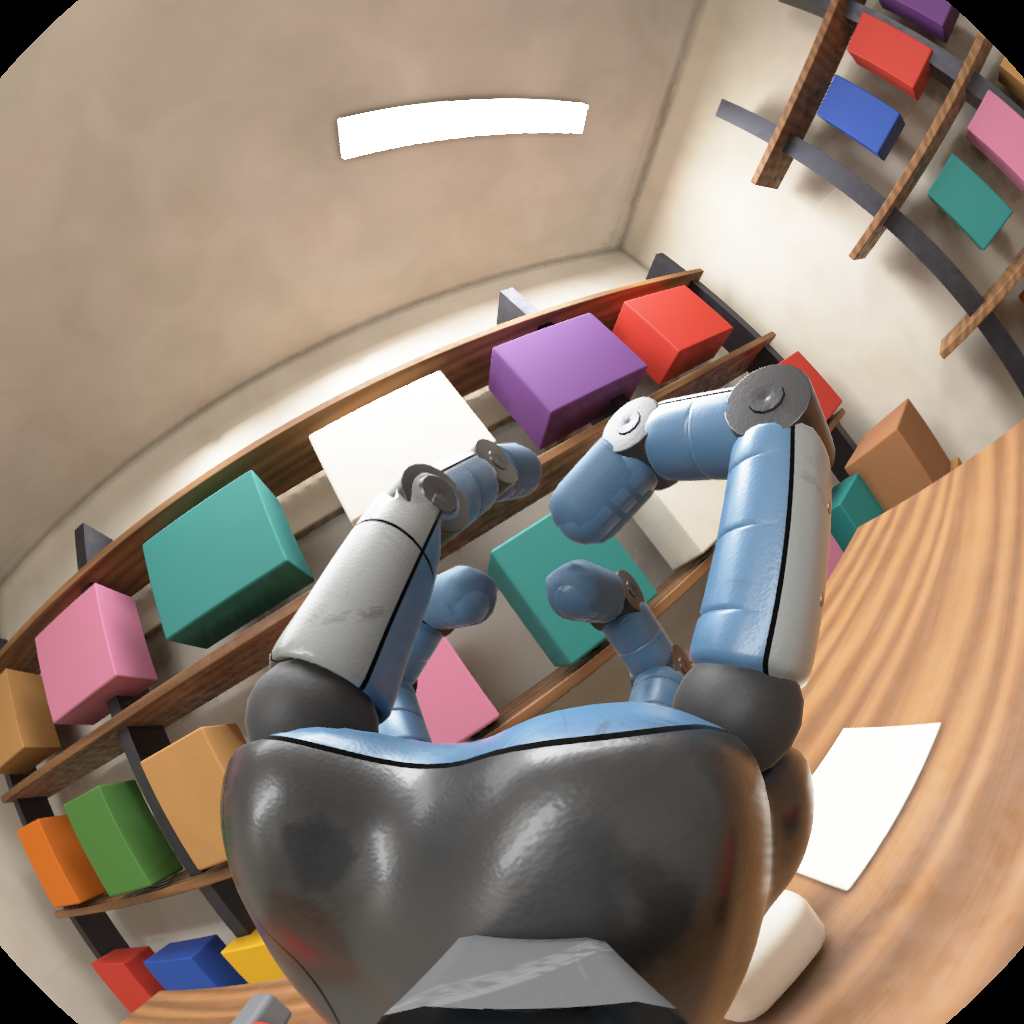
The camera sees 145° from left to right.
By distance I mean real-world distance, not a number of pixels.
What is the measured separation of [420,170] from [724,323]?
138.2 cm

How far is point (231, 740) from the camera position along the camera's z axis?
2.436 feet

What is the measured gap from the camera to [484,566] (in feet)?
4.29

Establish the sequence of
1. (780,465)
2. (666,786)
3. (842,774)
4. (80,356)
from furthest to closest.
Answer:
(80,356), (842,774), (780,465), (666,786)

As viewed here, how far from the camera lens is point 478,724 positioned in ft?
2.51

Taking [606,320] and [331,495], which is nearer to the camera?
[331,495]

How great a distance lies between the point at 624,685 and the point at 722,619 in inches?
51.83

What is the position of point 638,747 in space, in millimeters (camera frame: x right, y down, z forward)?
(10, 18, 27)

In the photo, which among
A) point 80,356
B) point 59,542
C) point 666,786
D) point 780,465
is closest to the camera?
point 666,786

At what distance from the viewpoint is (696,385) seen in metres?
1.38

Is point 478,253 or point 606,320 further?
point 478,253

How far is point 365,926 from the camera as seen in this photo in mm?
22

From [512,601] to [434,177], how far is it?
5.305ft

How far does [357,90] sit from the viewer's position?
72.7cm

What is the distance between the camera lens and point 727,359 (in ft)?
4.52

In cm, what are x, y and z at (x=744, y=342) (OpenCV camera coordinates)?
(113.7, -82.9, 163.4)

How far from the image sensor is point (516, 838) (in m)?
0.02

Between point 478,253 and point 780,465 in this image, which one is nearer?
point 780,465

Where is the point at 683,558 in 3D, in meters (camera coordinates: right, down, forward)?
(0.485, 0.131, 1.069)

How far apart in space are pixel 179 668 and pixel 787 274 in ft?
10.19

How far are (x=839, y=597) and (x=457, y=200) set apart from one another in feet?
6.25

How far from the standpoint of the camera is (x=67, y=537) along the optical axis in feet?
3.56

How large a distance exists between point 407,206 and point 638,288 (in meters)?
1.04
